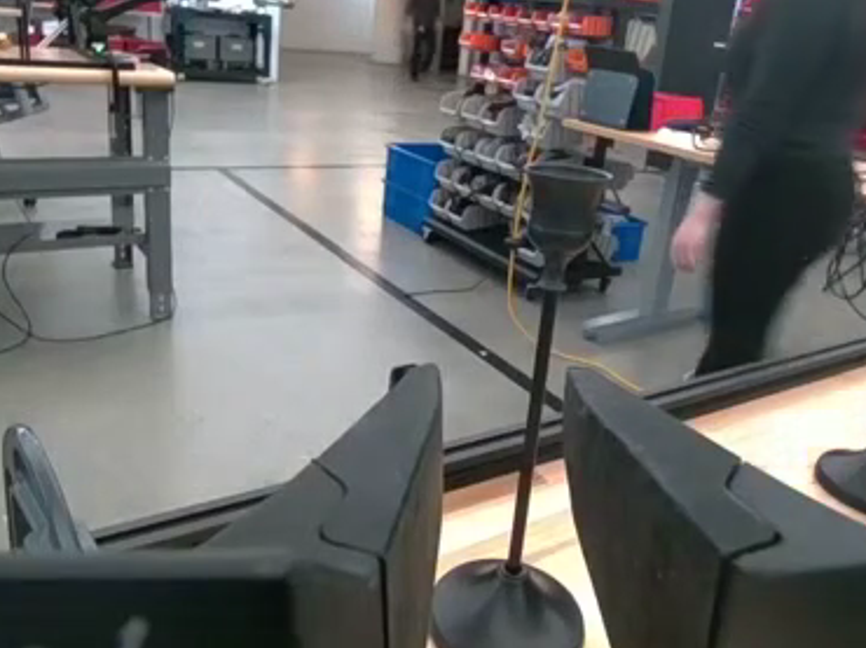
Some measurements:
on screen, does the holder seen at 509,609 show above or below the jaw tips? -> Below.
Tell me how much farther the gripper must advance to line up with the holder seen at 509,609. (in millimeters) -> About 170 mm.
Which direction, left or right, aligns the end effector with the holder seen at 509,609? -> right
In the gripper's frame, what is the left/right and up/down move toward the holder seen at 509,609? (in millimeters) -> 20 mm right, 199 mm down.
